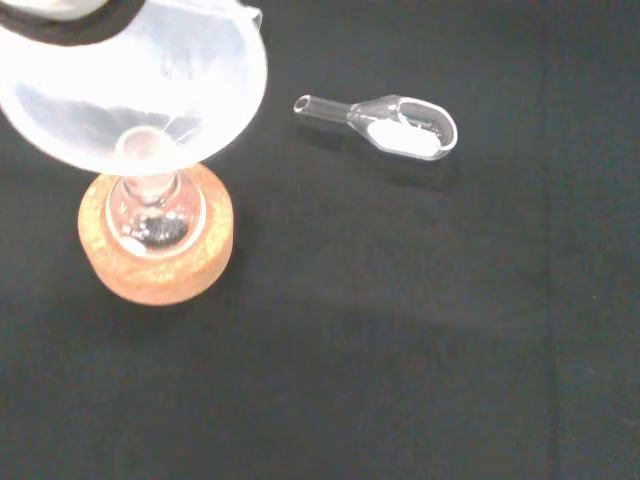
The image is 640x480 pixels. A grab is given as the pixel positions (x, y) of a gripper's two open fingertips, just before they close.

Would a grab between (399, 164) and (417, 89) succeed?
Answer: Yes

